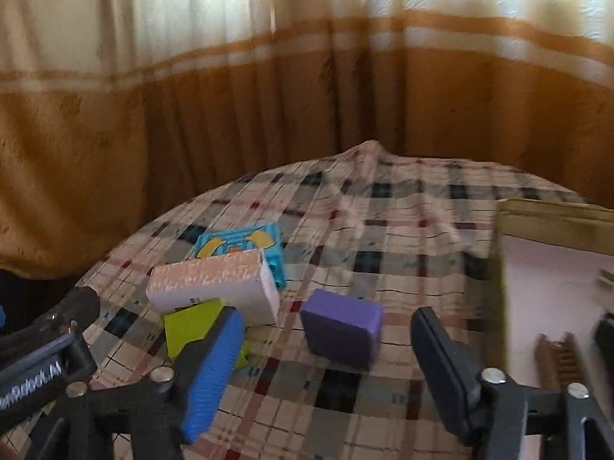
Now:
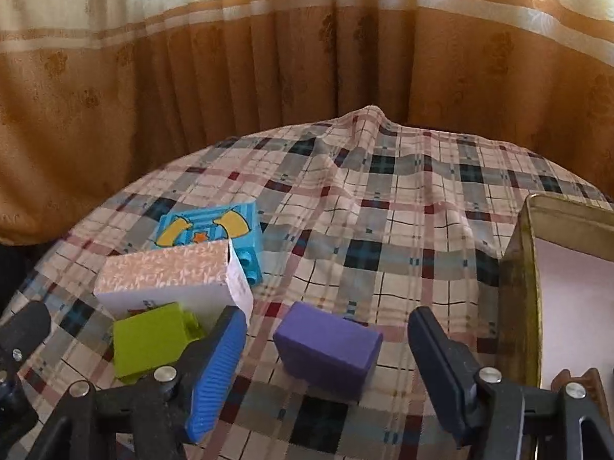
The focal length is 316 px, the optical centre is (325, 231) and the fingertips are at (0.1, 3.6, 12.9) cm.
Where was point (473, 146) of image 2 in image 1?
[460, 169]
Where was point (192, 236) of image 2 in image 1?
[228, 249]
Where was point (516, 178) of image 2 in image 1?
[499, 192]
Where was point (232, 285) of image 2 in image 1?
[264, 282]
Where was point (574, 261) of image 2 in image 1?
[548, 253]
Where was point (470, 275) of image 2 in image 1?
[457, 271]
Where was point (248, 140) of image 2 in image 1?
[264, 176]
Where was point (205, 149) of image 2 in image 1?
[227, 185]
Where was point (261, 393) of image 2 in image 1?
[288, 369]
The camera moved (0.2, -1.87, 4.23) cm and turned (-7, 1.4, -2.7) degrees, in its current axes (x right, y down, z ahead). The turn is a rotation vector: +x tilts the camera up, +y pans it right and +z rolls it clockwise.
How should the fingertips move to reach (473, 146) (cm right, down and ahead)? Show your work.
Same point in image 1: (460, 169)
Lens distortion: too large to triangulate
Depth ~ 28.0 cm
Right of the camera ~ 14.6 cm
Down from the camera ~ -8.4 cm
From the fingertips = (right, down, depth) - fingertips = (14.6, -8.4, 28.0) - (0.1, 3.6, 12.9) = (14.5, -12.0, 15.1) cm
Between the fingers? no
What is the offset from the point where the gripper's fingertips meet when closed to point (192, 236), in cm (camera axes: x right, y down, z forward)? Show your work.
Same point in image 1: (228, 249)
Lens distortion: small
With the camera's turn undone = (228, 249) rotated by (7, -1.4, 2.7) degrees = (220, 206)
Shift in y = 206 - 236 = -30 px
Pixels from centre = 206 - 231 = -25 px
Depth = (focal length * move down - pixels from centre * move ahead) / shift = (316 * (-1.87) - (-25) * 4.23) / (-30) = (-590.92 - (-105.75)) / (-30) = -485.17 / (-30) = 16.2 cm
Right of the camera ~ -7.3 cm
Down from the camera ~ 0.3 cm
From the fingertips = (right, down, depth) - fingertips = (-7.3, 0.3, 16.2) - (0.1, 3.6, 12.9) = (-7.4, -3.3, 3.3) cm
Between the fingers? no
